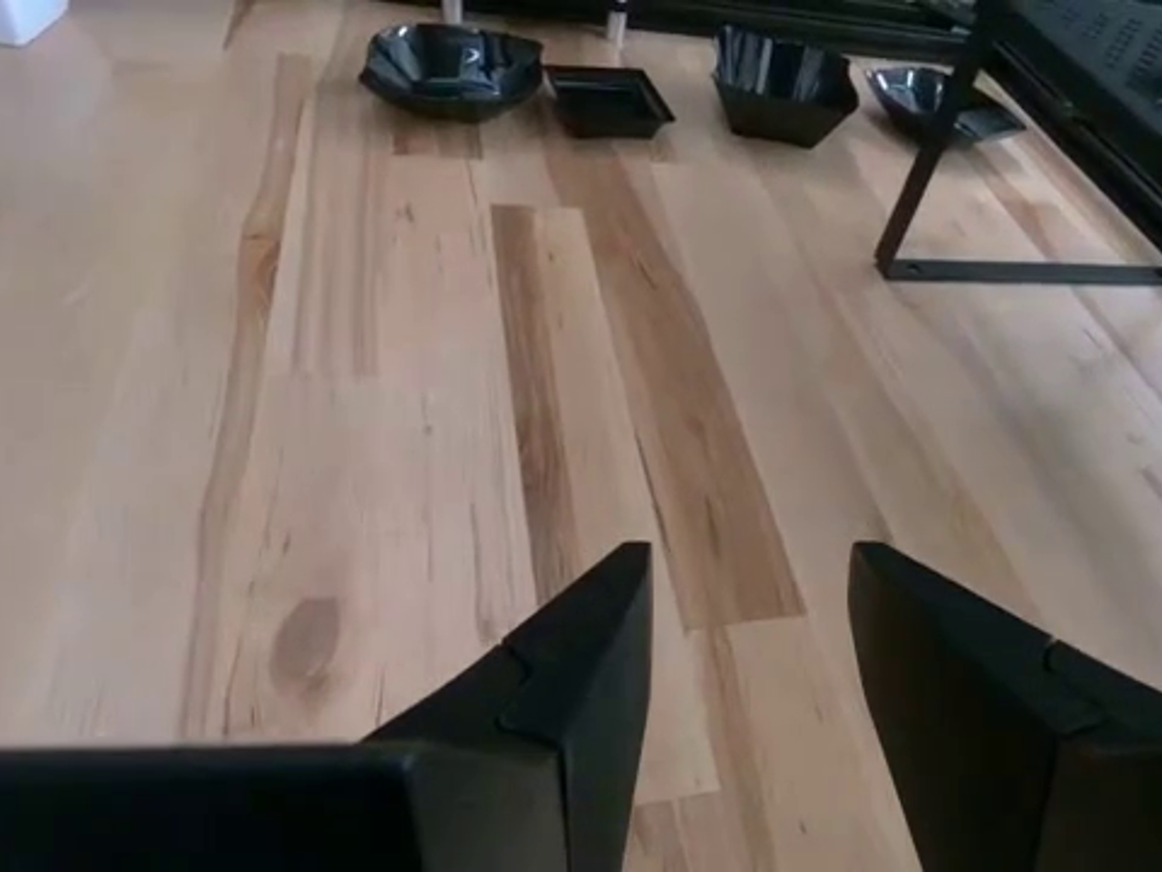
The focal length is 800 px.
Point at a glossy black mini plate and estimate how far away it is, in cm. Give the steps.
Position in the image: (611, 107)
Edges: (555, 101), (664, 101)
Apparent size = 664 − 555 = 109 px
Actual size ≈ 6.3 cm
Depth = focal length × actual size ÷ apparent size = 800 × 6.3 ÷ 109 = 46.2 cm
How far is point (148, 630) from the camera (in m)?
0.217
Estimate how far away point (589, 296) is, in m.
0.349
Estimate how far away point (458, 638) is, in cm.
23.5
